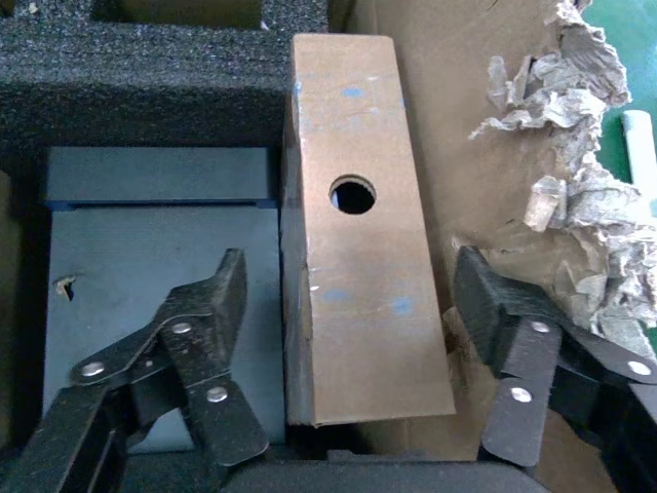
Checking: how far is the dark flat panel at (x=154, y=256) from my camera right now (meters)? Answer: 0.295
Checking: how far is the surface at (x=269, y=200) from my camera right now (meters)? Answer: 0.306
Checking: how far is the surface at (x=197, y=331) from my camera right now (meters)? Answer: 0.106
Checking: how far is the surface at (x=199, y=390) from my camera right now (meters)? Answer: 0.087
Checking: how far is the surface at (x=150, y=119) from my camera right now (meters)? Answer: 0.268
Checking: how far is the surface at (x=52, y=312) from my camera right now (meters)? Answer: 0.279
